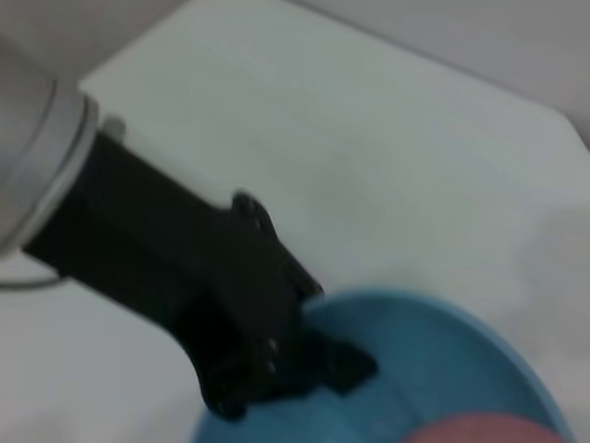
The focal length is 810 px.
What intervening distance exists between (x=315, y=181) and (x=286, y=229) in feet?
0.144

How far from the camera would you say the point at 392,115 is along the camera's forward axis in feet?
1.855

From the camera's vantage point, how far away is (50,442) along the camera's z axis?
1.554ft

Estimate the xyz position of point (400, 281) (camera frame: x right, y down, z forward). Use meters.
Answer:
(0.061, 0.035, 0.469)

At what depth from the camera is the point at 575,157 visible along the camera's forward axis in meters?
0.488

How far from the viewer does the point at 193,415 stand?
454 millimetres

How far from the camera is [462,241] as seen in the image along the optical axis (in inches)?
18.68

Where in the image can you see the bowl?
[463, 349]

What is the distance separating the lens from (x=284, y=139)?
588 millimetres

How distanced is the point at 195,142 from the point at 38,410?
0.229 meters

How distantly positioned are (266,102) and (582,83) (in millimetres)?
238

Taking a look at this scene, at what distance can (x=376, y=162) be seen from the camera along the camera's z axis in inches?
21.29

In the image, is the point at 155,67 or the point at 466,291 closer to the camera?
the point at 466,291

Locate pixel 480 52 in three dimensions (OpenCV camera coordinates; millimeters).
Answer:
(124, -113, 539)

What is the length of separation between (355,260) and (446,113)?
13.2 centimetres

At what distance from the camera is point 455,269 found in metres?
0.462

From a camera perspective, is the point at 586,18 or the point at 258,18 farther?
the point at 258,18
